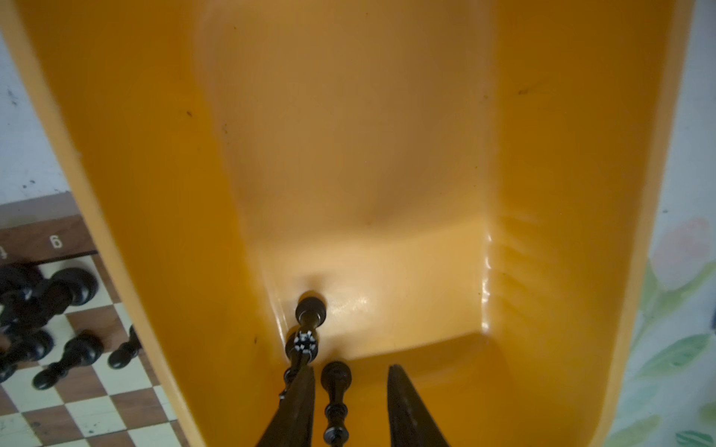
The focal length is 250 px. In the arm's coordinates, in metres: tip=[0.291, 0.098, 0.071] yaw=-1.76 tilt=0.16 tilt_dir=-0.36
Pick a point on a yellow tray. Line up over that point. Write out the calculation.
Yellow tray: pixel (406, 157)
Where the gripper would land: (345, 296)
Offset right in the image ≈ 0.032 m
Offset up in the image ≈ 0.074 m
Image right, in the arm's axes = (cos(yaw), sin(yaw)) = (cos(-1.76), sin(-1.76)) = (-0.188, -0.982)
Image up, in the arm's axes = (-sin(yaw), cos(yaw)) = (0.982, -0.188)
Move = offset right · image right + offset up · image up = 0.032 · (-0.188, -0.982) + 0.074 · (0.982, -0.188) = (0.067, -0.045) m
New position = tip + move = (0.291, 0.098) + (0.067, -0.045) = (0.358, 0.053) m
Distance to move = √(0.067² + (-0.045)²) = 0.081 m
Lined up before moving (within 0.02 m)? 0.081 ≥ 0.02, so no
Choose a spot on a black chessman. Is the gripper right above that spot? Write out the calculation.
Black chessman: pixel (83, 348)
Where the gripper would land: (345, 296)
Offset right in the image ≈ -0.136 m
Offset up in the image ≈ -0.014 m
Image right, in the arm's axes = (cos(yaw), sin(yaw)) = (cos(-1.76), sin(-1.76)) = (-0.188, -0.982)
Image up, in the arm's axes = (-sin(yaw), cos(yaw)) = (0.982, -0.188)
Move = offset right · image right + offset up · image up = -0.136 · (-0.188, -0.982) + (-0.014) · (0.982, -0.188) = (0.012, 0.136) m
New position = tip + move = (0.291, 0.098) + (0.012, 0.136) = (0.303, 0.234) m
Distance to move = √(0.012² + 0.136²) = 0.137 m
Lined up (within 0.02 m)? 0.137 ≥ 0.02, so no
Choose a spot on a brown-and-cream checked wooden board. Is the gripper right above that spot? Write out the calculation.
Brown-and-cream checked wooden board: pixel (108, 407)
Where the gripper would land: (345, 296)
Offset right in the image ≈ -0.140 m
Offset up in the image ≈ -0.057 m
Image right, in the arm's axes = (cos(yaw), sin(yaw)) = (cos(-1.76), sin(-1.76)) = (-0.188, -0.982)
Image up, in the arm's axes = (-sin(yaw), cos(yaw)) = (0.982, -0.188)
Move = offset right · image right + offset up · image up = -0.140 · (-0.188, -0.982) + (-0.057) · (0.982, -0.188) = (-0.030, 0.148) m
New position = tip + move = (0.291, 0.098) + (-0.030, 0.148) = (0.261, 0.246) m
Distance to move = √((-0.030)² + 0.148²) = 0.151 m
Lined up (within 0.02 m)? 0.151 ≥ 0.02, so no
